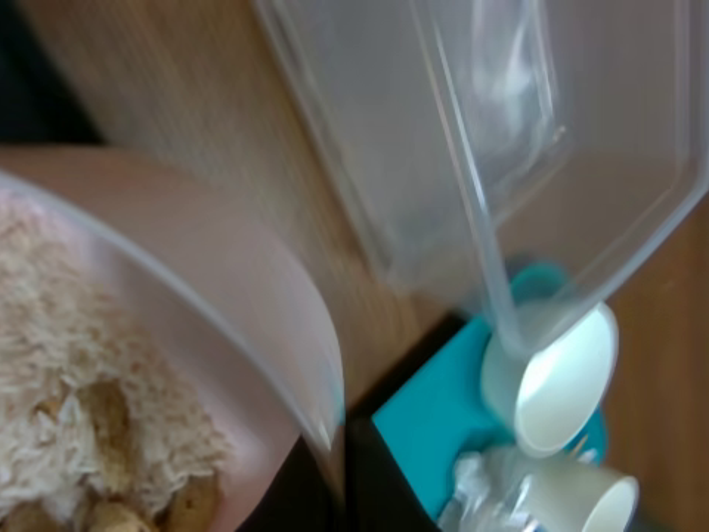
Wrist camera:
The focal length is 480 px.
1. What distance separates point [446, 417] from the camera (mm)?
363 millimeters, roughly.
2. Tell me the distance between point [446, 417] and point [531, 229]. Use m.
My estimate is 0.153 meters.
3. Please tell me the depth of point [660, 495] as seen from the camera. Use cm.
That's 67.5 centimeters.
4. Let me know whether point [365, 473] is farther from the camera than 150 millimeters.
no
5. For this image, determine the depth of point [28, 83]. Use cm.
17.7 centimeters.
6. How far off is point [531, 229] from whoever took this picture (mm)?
About 354 millimeters from the camera.
